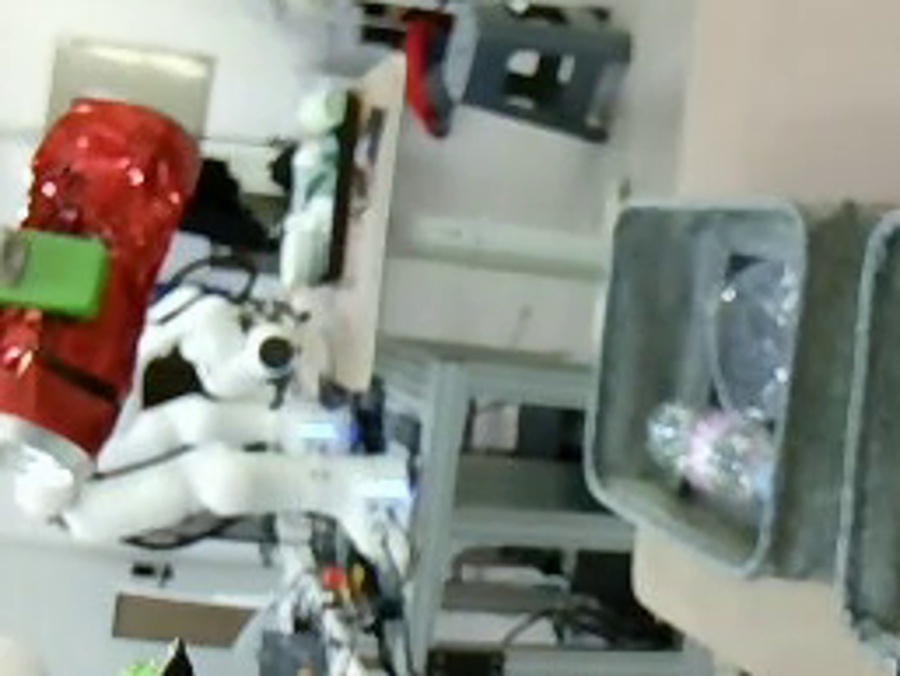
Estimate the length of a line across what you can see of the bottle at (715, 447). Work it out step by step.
Physical size ~ 5.8 cm
Edges: (694, 489), (732, 414)
Apparent size = sqrt((732 - 694)**2 + (489 - 414)**2) = 84 px
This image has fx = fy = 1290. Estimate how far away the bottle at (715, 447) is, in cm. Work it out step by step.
Depth = focal length * physical size / apparent size = 1290 * 5.8 / 84 = 89.1 cm
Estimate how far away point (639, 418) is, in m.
0.970
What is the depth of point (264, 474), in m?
2.299
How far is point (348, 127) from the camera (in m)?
2.350
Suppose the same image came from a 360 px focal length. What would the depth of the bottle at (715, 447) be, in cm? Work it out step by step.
Depth = focal length * physical size / apparent size = 360 * 5.8 / 84 = 24.9 cm
